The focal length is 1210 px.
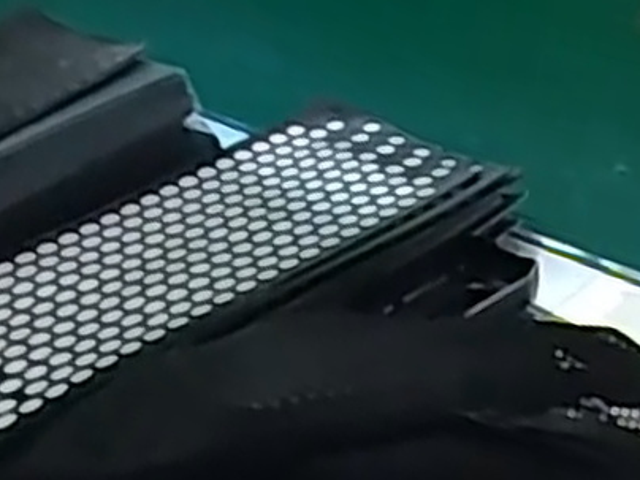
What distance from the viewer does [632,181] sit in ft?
2.086

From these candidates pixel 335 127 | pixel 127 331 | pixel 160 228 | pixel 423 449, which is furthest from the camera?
pixel 335 127

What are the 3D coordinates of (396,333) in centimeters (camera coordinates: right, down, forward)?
(2.8, 3.3, 43.8)

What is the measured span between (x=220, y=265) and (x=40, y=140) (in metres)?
0.119

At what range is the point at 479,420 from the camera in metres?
0.388

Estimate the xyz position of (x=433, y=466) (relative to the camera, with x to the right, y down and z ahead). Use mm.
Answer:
(35, 70, 381)

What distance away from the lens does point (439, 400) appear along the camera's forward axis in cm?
39.9

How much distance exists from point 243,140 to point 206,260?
0.380 ft

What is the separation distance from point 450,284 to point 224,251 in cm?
10.5

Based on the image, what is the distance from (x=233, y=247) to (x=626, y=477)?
23.0 cm

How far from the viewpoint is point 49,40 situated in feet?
2.216

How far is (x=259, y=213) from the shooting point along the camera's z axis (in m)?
0.582

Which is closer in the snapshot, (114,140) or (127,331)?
(127,331)

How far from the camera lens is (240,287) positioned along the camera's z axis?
0.530 metres

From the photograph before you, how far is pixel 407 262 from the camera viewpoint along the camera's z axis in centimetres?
54.0

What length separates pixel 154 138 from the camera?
633 millimetres

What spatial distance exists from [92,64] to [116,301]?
0.174m

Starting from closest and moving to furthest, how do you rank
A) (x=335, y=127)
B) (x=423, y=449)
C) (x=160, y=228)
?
(x=423, y=449)
(x=160, y=228)
(x=335, y=127)

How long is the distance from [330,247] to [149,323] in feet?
0.284

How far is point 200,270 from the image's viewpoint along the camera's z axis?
54.6cm

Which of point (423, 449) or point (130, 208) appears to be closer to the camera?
point (423, 449)

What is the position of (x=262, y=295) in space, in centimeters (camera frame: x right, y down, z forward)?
(-2.5, 2.4, 52.3)
